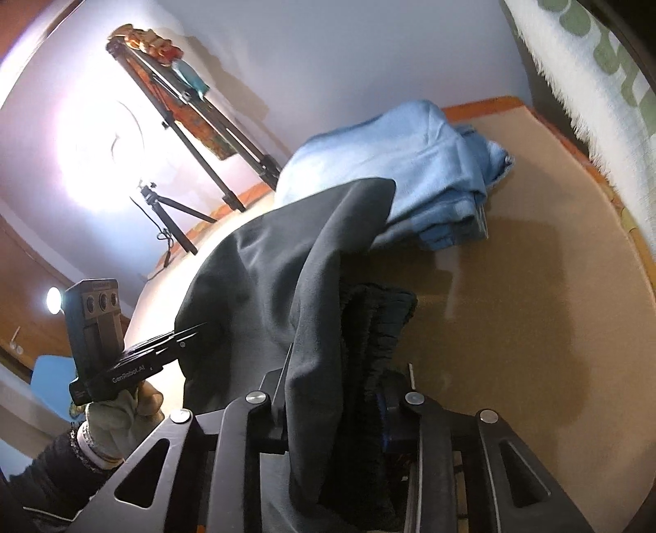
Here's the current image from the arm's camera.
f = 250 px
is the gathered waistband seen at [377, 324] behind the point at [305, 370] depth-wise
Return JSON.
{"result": true}
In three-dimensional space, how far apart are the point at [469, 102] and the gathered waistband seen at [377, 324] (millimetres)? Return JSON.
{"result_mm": 426}
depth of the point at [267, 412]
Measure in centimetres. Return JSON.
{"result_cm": 7.7}
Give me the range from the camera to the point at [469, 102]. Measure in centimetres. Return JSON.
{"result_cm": 29.4}
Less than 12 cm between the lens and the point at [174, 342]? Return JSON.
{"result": false}
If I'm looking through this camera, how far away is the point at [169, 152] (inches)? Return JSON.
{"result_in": 17.8}
